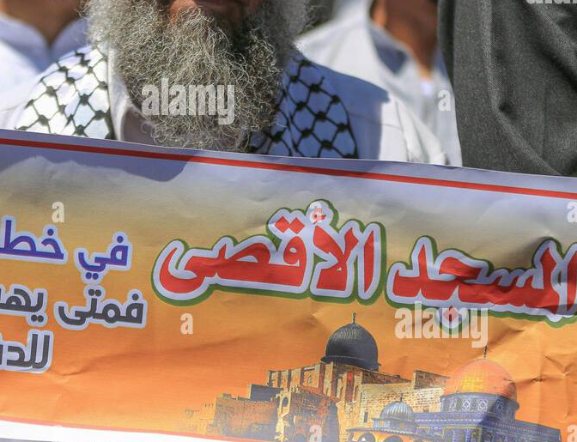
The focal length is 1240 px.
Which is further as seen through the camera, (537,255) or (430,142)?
(430,142)

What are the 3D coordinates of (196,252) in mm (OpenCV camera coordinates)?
(-176, 61, 2364)

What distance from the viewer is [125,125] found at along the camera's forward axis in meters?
2.70

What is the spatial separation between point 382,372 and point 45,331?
2.12 ft

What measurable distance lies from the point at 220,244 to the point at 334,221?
8.8 inches

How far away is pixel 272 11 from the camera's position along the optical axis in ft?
8.86

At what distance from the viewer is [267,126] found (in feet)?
8.98

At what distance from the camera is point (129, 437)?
2.34 meters

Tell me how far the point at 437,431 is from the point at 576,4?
0.84 metres

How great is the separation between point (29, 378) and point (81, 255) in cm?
25

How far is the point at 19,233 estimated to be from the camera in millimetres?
2353

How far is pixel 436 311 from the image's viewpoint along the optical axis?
7.88ft

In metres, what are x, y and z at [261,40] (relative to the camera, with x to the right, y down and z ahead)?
(-0.06, -0.39, 2.67)

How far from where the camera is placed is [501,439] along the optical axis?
2.38 metres

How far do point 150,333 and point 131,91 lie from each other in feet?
1.97

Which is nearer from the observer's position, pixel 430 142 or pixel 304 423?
pixel 304 423

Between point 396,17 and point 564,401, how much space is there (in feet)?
8.67

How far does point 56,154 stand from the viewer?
2349 millimetres

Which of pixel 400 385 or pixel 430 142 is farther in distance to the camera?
pixel 430 142

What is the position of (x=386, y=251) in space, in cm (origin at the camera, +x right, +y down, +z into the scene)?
(19, 6, 239)

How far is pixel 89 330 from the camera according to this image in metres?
2.36
